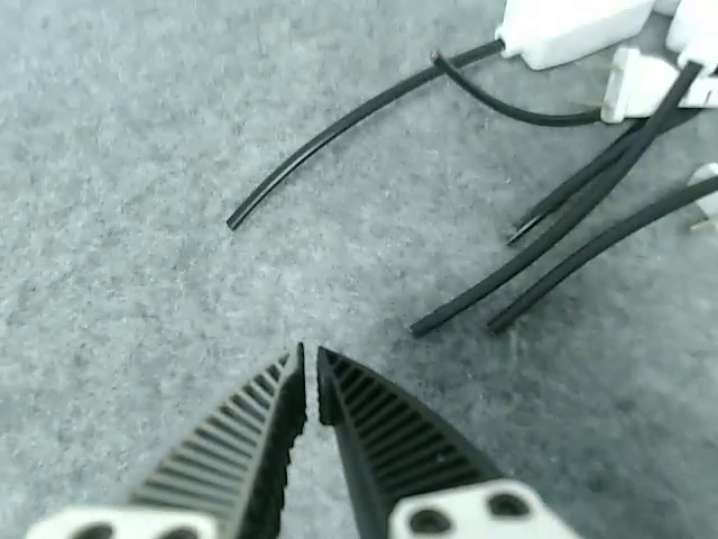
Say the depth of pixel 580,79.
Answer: 6.7 inches from the camera.
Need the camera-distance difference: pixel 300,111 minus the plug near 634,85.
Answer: Looks like 1.6 inches.
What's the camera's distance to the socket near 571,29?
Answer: About 6.4 inches from the camera.
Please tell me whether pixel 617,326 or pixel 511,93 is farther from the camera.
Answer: Pixel 511,93 lies farther out.
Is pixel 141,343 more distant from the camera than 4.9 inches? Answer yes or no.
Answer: yes
